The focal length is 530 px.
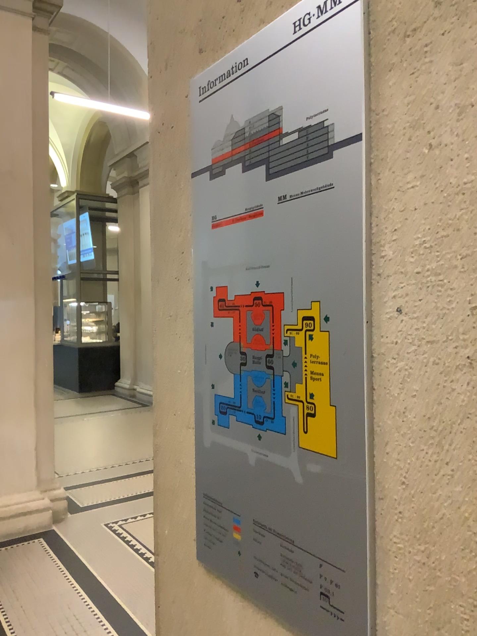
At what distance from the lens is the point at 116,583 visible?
3.18 metres

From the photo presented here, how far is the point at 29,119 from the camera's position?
4070mm

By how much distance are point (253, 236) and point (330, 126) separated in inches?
8.4

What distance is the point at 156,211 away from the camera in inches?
44.8

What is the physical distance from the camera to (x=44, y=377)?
4148mm

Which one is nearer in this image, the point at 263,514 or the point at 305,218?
the point at 305,218

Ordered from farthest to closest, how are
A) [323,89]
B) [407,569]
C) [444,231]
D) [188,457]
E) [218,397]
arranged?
1. [188,457]
2. [218,397]
3. [323,89]
4. [407,569]
5. [444,231]

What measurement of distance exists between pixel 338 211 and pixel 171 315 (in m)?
0.51

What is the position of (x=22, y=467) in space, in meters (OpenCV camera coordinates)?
(-1.65, 1.20, 4.07)

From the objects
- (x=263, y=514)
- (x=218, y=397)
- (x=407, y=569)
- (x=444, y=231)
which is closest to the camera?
(x=444, y=231)

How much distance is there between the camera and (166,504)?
3.71ft

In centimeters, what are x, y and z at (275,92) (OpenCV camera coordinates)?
(6, -33, 79)

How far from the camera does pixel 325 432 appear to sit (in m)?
0.71

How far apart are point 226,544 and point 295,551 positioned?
0.19 metres

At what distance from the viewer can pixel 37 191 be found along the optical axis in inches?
161

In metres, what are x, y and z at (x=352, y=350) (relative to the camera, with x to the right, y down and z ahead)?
(0.15, 0.05, 0.68)

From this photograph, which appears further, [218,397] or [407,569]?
[218,397]

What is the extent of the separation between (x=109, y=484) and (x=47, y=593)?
1.76 meters

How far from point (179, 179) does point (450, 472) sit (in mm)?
743

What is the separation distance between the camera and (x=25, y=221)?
4.03 m

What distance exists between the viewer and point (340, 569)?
2.27 ft

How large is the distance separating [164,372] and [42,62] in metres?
3.99

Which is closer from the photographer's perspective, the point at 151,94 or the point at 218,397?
the point at 218,397
